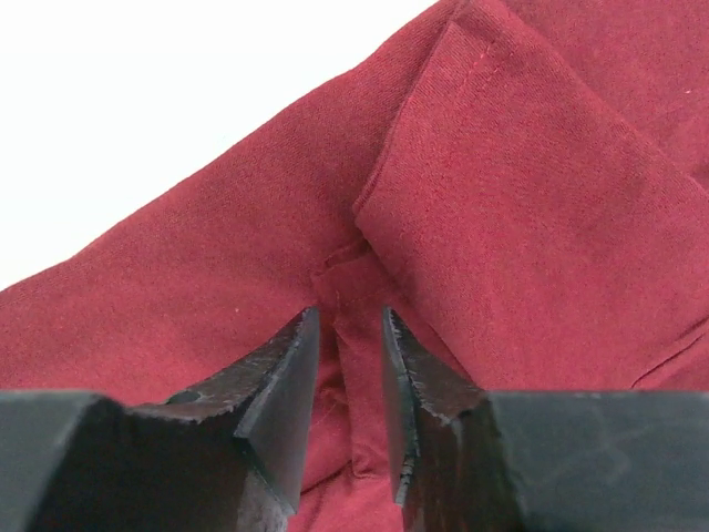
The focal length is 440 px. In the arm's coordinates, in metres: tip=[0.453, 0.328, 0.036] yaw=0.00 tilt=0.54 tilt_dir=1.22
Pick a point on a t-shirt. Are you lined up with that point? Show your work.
T-shirt: at (532, 200)
Going straight down, the gripper lands at: (346, 312)
Gap right in the image ≈ 0.068 m
Gap up in the image ≈ 0.036 m
Image right, in the arm's axes = (cos(yaw), sin(yaw)) = (cos(0.00), sin(0.00)) = (1.000, 0.000)
Image up, in the arm's axes = (-sin(yaw), cos(yaw)) = (0.000, 1.000)
Move = gap right · image right + gap up · image up = 0.068 · (1.000, 0.000) + 0.036 · (0.000, 1.000) = (0.068, 0.036) m
New position = tip + move = (0.453, 0.328) + (0.068, 0.036) = (0.521, 0.364) m
Distance to move = √(0.068² + 0.036²) = 0.077 m
Lined up (within 0.02 m)? 0.077 ≥ 0.02, so no
